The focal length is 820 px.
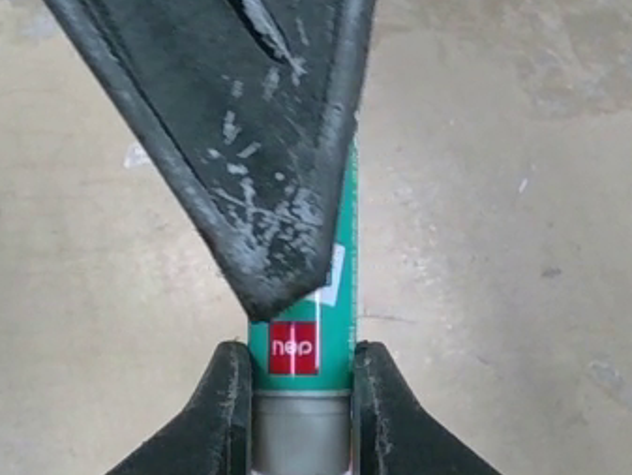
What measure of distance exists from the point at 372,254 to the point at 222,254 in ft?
1.05

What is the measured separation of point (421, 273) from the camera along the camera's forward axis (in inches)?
17.08

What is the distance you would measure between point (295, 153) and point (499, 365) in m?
0.32

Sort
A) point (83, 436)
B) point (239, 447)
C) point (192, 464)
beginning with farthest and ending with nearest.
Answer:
1. point (83, 436)
2. point (239, 447)
3. point (192, 464)

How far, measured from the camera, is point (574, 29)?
505 millimetres

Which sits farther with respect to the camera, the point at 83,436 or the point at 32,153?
the point at 32,153

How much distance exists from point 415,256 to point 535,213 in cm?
7.3

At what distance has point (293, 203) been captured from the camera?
12.1 centimetres

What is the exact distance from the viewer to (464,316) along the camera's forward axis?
1.393 feet

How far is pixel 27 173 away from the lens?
0.45 metres

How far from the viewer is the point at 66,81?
47.6 centimetres

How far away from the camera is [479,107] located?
479 mm

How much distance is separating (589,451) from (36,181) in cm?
32.4

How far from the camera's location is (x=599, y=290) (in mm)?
434

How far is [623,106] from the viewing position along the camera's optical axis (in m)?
0.48

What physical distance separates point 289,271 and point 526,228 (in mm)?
348

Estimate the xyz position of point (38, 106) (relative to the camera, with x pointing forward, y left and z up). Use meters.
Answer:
(0.468, 0.159, 0.075)

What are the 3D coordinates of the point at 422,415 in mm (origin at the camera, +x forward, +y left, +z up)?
(117, -15, -26)

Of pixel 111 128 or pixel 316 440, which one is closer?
pixel 316 440

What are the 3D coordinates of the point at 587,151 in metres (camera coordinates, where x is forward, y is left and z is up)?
(0.469, -0.156, 0.049)

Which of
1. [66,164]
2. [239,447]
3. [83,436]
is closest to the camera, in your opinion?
[239,447]
